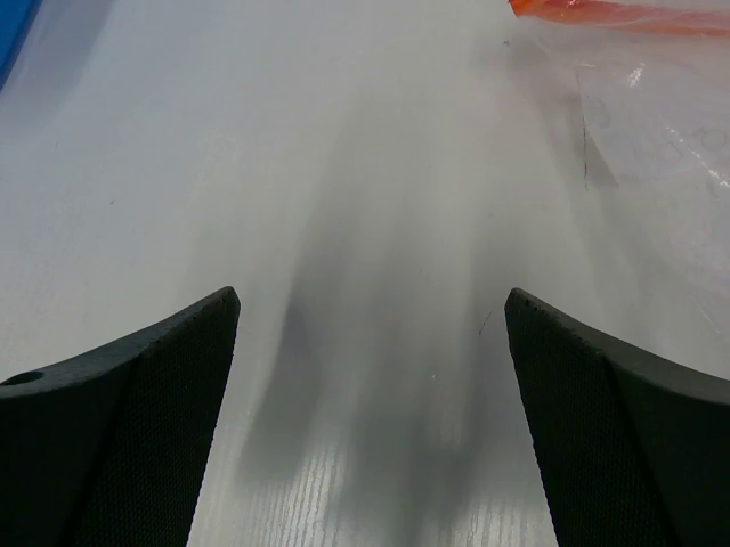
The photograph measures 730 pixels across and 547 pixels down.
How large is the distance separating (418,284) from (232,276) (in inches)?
3.34

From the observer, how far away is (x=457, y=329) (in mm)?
191

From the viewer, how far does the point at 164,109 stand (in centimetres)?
23.9

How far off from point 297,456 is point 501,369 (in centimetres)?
9.0

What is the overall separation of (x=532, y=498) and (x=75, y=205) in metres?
0.244

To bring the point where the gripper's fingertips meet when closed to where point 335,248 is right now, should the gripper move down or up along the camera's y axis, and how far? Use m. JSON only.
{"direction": "up", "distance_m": 0.024}

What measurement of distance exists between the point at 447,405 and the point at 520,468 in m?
0.036

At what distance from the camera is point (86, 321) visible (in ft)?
0.661

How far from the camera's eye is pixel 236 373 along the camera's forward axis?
19.1 centimetres

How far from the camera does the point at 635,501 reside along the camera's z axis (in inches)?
2.99

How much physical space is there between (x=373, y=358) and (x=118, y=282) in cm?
12.5

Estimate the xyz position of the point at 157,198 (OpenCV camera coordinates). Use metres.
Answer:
(-0.102, -0.032, 0.221)

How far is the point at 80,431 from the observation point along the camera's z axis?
7.3 cm

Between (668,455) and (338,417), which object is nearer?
(668,455)

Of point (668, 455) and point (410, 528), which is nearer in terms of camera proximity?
point (668, 455)

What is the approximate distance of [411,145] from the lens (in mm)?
222

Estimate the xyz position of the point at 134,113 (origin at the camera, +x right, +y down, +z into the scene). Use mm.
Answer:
(-124, -81, 240)

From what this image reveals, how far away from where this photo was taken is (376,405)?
0.602ft

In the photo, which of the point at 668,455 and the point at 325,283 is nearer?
the point at 668,455

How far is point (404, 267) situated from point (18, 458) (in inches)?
6.20

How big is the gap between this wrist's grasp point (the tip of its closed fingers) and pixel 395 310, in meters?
0.050

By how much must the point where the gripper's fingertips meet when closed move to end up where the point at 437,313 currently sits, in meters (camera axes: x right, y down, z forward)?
(0.033, 0.005, 0.045)

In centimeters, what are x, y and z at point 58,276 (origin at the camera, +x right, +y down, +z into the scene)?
(-14.6, 0.6, 21.1)

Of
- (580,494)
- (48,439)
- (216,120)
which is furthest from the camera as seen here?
(216,120)

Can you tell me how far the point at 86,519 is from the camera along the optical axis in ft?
0.248

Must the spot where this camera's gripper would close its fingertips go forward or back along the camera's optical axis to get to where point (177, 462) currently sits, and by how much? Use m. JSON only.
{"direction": "back", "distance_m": 0.041}

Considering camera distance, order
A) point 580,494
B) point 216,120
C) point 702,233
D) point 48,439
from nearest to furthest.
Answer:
point 48,439 → point 580,494 → point 702,233 → point 216,120
